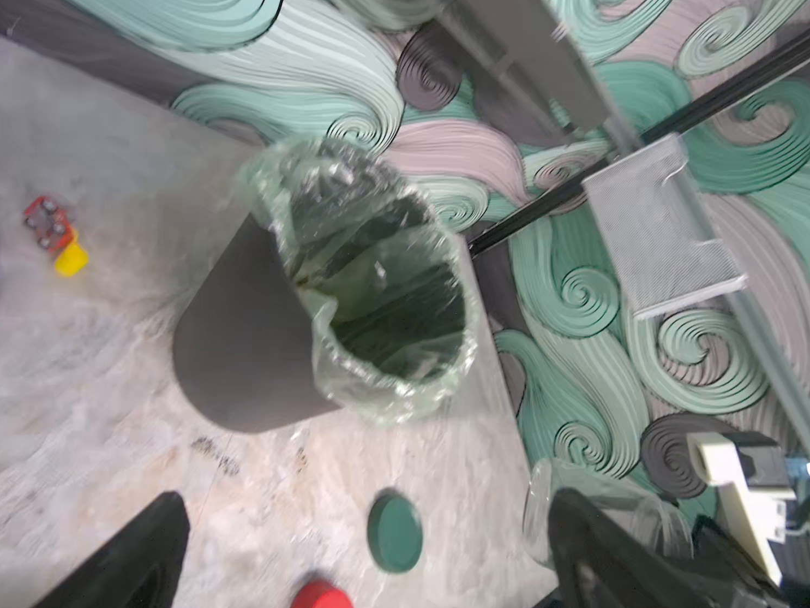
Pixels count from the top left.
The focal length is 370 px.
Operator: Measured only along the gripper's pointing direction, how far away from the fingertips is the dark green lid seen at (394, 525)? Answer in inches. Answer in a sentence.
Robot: Along the gripper's pointing direction, the dark green lid seen at (394, 525) lies ahead of the fingertips by 9.1 in.
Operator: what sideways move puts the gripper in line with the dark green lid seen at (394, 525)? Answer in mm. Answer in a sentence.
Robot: The TCP must translate sideways to align with the dark green lid seen at (394, 525), by 34 mm right.
